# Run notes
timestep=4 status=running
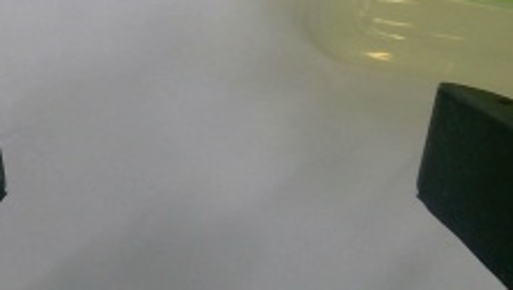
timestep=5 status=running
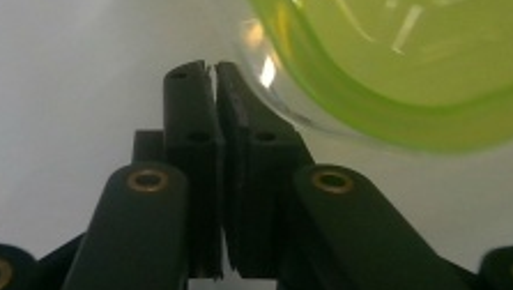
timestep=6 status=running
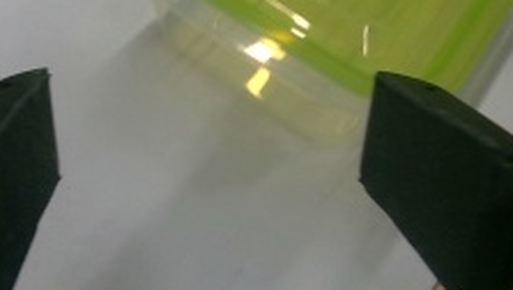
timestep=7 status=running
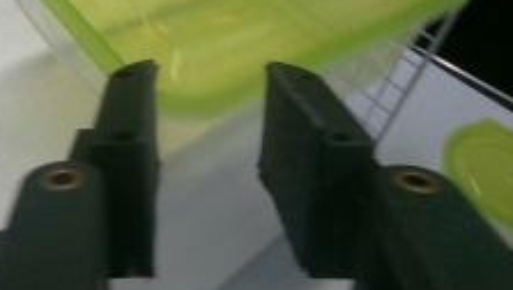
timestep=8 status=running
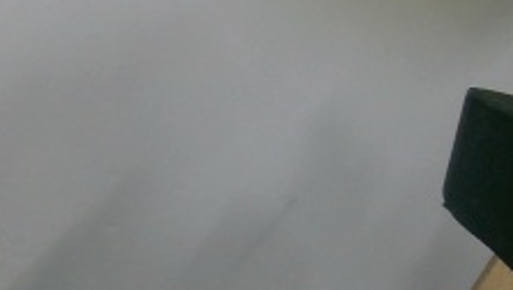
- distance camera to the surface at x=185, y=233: 0.127 m.
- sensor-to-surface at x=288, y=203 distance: 0.135 m.
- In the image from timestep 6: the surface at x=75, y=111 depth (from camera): 0.165 m.
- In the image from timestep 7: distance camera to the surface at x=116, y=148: 0.077 m.
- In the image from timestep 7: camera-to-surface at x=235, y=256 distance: 0.366 m.
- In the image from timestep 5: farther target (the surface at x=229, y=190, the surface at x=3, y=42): The surface at x=3, y=42.
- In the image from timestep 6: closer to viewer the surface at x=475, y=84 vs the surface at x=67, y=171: The surface at x=67, y=171.
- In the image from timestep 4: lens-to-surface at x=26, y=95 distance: 0.149 m.
